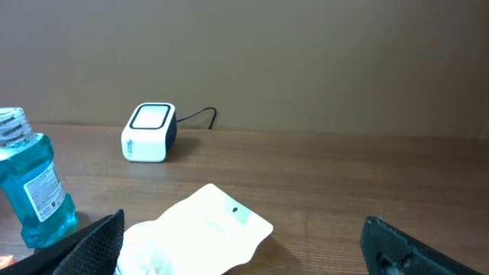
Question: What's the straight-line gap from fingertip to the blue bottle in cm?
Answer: around 31.4 cm

